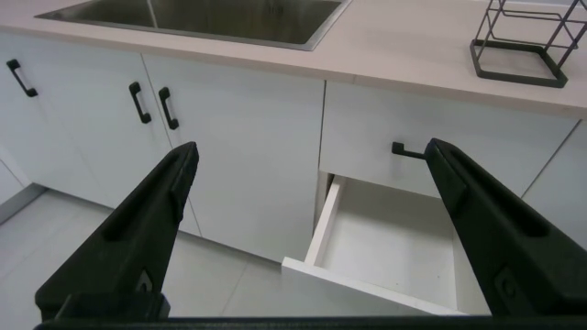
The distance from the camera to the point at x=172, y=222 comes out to 10.4 cm.
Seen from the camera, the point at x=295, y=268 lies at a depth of 48.2 cm.
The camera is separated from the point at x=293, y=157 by 64.1 cm.
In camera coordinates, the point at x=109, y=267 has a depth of 7.1 cm.
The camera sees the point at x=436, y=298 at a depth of 62.4 cm.
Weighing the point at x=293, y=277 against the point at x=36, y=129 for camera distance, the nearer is the point at x=293, y=277.
